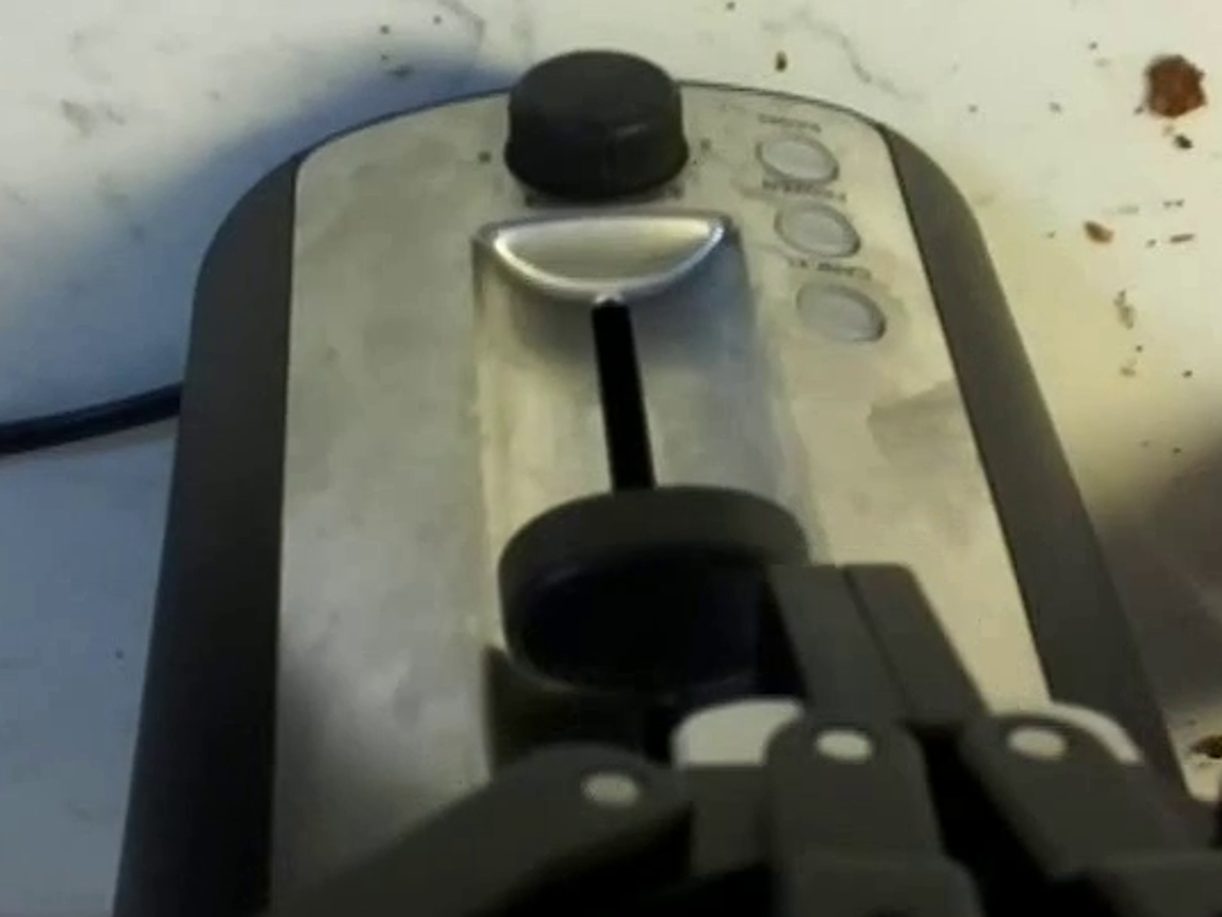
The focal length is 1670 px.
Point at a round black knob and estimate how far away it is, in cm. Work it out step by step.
Location: (590, 110)
Endpoints: (508, 125), (681, 125)
Size in pixels = 681 - 508 = 173 px
True size ≈ 2.7 cm
Distance from the camera = focal length * true size / size in pixels = 1670 * 2.7 / 173 = 26.1 cm
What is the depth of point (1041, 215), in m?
0.328
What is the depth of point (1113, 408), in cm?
36.3
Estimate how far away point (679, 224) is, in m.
0.256
